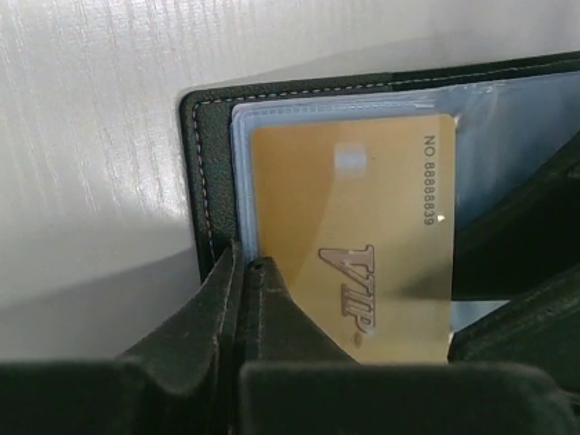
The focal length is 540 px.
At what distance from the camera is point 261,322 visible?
3.74 inches

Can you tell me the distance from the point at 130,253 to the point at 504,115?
0.124 m

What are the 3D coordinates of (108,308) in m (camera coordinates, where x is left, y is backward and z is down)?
(0.046, -0.137, 0.023)

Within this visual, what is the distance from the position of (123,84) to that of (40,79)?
0.060 feet

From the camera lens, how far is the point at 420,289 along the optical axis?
6.45 inches

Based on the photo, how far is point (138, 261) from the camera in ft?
0.456

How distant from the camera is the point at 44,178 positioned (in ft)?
0.399

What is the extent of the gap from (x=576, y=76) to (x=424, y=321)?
10.3cm

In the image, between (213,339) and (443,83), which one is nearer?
(213,339)

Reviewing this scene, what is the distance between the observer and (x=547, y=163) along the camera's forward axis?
15.4 cm

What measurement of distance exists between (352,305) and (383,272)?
13mm

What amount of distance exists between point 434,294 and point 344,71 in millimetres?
73

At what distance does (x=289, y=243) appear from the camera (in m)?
0.153

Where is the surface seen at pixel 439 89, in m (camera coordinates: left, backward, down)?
(-0.045, -0.164, -0.039)

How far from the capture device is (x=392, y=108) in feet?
0.498

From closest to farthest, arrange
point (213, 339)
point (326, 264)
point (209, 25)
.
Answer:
point (213, 339), point (209, 25), point (326, 264)

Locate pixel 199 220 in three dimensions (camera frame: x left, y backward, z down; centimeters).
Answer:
(2.4, -14.4, 0.1)

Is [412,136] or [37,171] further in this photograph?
[412,136]

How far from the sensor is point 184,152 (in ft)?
0.454

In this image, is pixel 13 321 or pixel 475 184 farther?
pixel 475 184

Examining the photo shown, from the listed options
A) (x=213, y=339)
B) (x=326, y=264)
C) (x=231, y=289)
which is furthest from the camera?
(x=326, y=264)

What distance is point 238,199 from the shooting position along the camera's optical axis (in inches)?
5.68

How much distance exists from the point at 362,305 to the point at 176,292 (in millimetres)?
55
